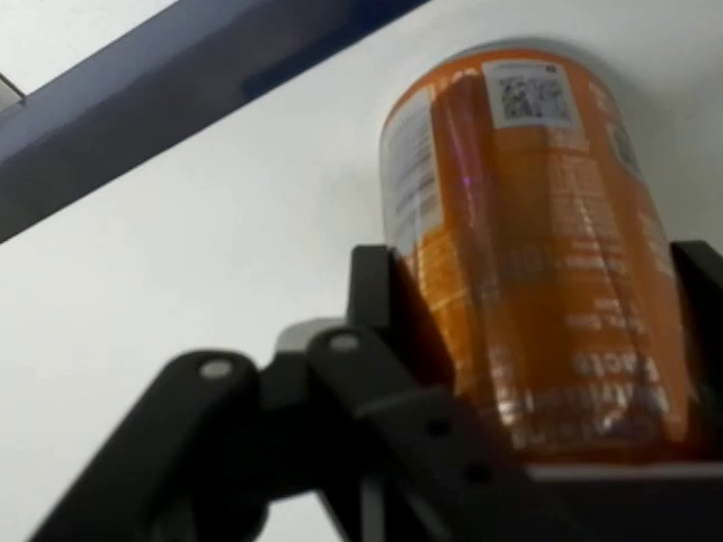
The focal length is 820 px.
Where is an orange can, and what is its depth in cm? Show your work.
Pixel: (524, 175)
Endpoints: (411, 307), (662, 233)
Size in pixels = √((662 − 411)² + (307 − 233)²) = 262 px
Real size ≈ 4.9 cm
Depth = focal length × real size ÷ size in pixels = 820 × 4.9 ÷ 262 = 15.3 cm
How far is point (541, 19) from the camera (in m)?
0.175
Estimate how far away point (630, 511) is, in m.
0.091
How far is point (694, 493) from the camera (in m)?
0.093
